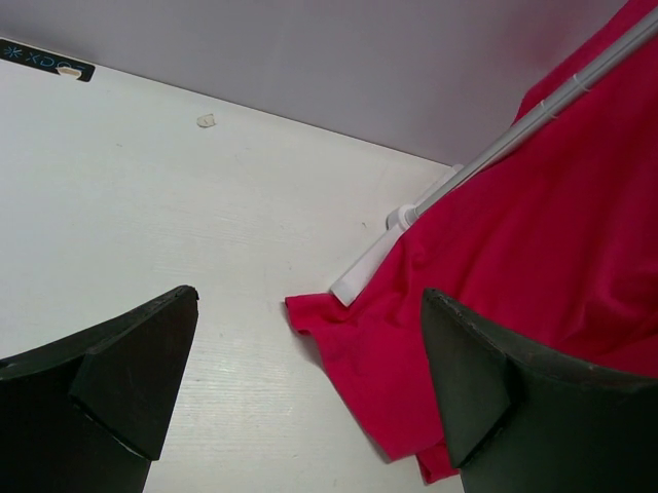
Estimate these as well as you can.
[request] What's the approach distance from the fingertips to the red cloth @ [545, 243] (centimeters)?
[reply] About 16.6 centimetres
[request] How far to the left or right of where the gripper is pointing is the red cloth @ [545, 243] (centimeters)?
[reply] Right: 21.7 centimetres
